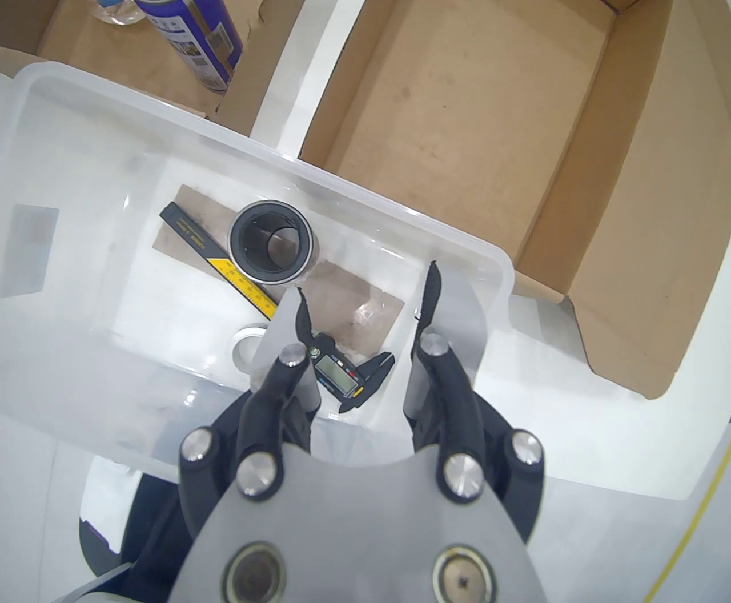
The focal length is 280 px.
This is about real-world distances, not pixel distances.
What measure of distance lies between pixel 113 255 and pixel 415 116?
0.283 metres

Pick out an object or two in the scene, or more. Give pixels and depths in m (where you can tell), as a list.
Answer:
- cardboard box [457,115]: 0.237 m
- caliper [341,380]: 0.238 m
- clear bin [365,195]

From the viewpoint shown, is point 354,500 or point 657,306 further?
point 657,306

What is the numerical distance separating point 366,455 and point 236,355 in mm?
140

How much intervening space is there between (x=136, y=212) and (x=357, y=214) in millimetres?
185

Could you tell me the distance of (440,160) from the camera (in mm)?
240

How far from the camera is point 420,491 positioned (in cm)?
5.5

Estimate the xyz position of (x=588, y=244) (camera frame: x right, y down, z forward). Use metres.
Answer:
(0.166, -0.034, 0.198)

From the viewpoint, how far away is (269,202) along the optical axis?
0.530 feet

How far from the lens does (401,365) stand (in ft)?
0.856

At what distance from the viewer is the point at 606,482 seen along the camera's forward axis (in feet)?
1.028

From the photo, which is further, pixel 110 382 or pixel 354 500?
pixel 110 382

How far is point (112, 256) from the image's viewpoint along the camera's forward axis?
217 millimetres

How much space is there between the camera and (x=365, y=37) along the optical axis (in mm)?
188

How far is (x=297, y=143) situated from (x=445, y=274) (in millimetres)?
199

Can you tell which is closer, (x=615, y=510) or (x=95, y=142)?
(x=95, y=142)

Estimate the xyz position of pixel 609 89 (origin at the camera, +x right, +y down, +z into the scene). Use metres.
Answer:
(0.219, -0.180, 0.226)

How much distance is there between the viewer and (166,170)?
0.703 ft
